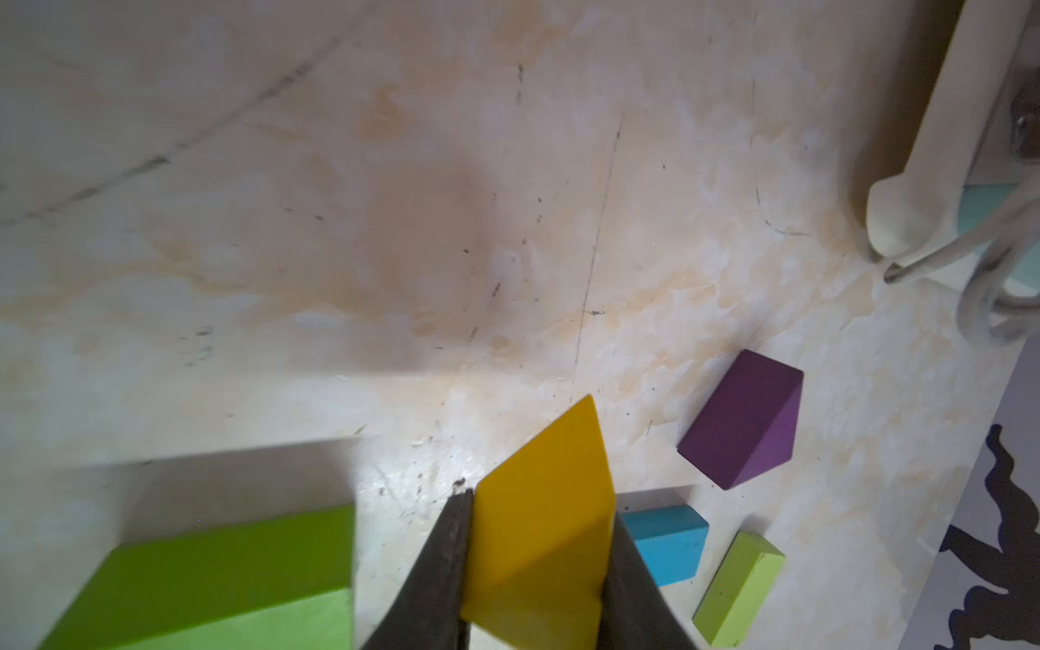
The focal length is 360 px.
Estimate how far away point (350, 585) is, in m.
0.10
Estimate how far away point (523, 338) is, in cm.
13.0
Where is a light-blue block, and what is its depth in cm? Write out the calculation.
Position in the image: (669, 531)
Edge pixels: (658, 508), (693, 575)
Size in the image = sqrt((693 - 658)**2 + (575 - 508)**2) = 76 px
Actual size ~ 3.8 cm
Depth = focal length * actual size / size in the image = 360 * 3.8 / 76 = 18.0 cm
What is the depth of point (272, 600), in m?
0.10
